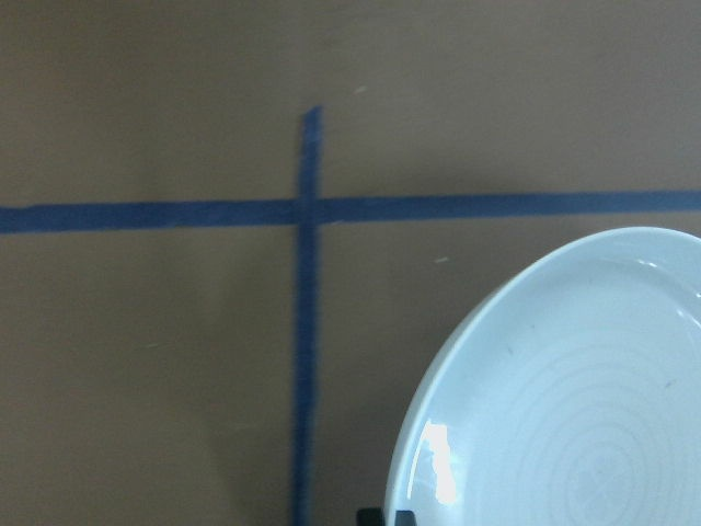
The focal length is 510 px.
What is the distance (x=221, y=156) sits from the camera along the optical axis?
0.195 m

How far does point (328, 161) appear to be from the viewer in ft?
0.674

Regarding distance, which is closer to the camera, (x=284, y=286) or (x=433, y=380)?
(x=433, y=380)

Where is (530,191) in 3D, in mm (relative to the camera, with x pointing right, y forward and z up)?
(81, 229, 34)

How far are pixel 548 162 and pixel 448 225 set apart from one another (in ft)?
0.187

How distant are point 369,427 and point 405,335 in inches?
1.60

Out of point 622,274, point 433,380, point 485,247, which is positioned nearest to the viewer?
point 433,380

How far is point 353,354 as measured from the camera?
0.684ft

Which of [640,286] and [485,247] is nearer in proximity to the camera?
[640,286]

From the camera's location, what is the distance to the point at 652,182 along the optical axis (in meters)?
0.246

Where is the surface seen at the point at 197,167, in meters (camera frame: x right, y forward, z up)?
(-0.058, 0.193, 0.037)

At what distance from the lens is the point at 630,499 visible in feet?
0.670

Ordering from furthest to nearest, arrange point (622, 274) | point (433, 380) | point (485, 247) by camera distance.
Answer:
point (485, 247) > point (622, 274) > point (433, 380)

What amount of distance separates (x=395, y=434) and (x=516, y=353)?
6.3 cm

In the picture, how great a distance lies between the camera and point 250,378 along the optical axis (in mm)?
199

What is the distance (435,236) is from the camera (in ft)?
0.713

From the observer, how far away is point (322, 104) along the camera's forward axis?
204mm

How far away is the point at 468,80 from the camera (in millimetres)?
220

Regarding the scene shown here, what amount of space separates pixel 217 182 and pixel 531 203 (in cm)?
13.7

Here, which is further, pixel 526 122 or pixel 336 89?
pixel 526 122

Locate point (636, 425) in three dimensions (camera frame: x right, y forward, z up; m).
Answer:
(0.114, 0.203, -0.064)

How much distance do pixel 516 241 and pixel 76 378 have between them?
0.608 ft

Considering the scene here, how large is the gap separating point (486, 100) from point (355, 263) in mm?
93
